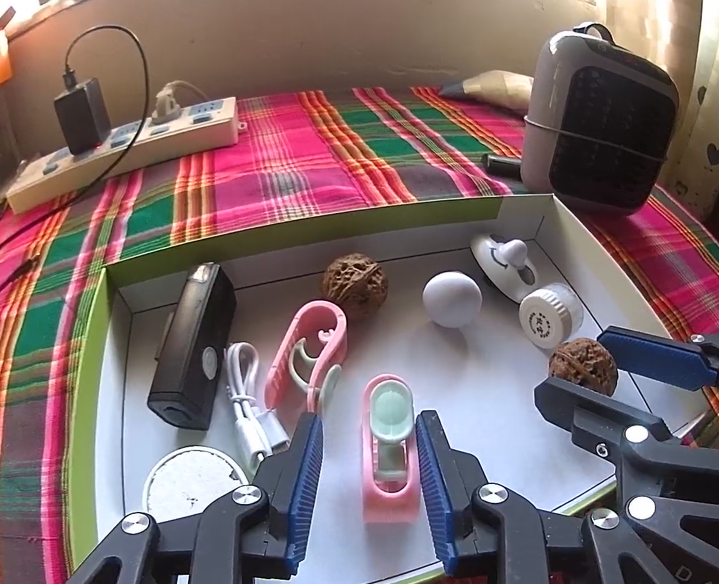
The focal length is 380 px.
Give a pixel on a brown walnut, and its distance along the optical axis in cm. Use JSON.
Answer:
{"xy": [583, 366], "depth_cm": 12.6}

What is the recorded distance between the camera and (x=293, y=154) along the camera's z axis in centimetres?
28.5

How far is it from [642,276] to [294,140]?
0.291m

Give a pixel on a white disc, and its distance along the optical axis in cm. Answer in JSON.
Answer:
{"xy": [193, 479], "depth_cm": 8.8}

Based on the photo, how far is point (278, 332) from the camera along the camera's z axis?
0.161 metres

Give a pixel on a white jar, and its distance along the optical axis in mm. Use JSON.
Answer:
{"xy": [546, 323], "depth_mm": 149}

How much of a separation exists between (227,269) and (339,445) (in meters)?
0.093

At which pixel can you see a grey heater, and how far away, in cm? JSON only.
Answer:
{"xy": [598, 119], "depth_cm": 18.9}

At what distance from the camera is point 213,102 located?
1.047 ft

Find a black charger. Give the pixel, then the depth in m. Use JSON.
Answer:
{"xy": [83, 117], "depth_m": 0.245}

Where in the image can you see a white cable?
(251,400)

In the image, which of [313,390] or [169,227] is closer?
[313,390]

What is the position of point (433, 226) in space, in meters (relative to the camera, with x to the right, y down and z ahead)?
(0.037, -0.033, 0.185)

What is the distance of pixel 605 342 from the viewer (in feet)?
0.449

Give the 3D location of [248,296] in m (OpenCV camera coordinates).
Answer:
(-0.053, 0.002, 0.174)

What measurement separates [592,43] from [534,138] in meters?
0.082

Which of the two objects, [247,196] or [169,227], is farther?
[247,196]

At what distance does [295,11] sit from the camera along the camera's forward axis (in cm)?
37.7

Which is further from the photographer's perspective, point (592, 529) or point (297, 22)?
point (297, 22)

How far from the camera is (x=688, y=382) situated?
0.103 meters

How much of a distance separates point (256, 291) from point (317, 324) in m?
0.045

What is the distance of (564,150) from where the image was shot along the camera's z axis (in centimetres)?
20.9

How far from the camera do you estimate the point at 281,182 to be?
0.821ft
